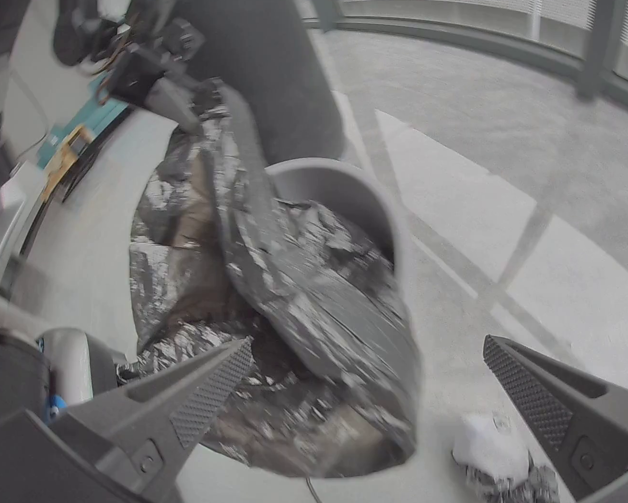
### Which is farther out, the spot at column 455, row 210 or the spot at column 365, row 96? Return JSON.
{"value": "spot at column 365, row 96"}

### depth of the spot at column 467, row 143
(in millimeters) Return JSON.
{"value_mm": 413}

### the spot at column 546, row 342 vs the spot at column 421, row 257, which is further away
Return JSON.
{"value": "spot at column 421, row 257"}

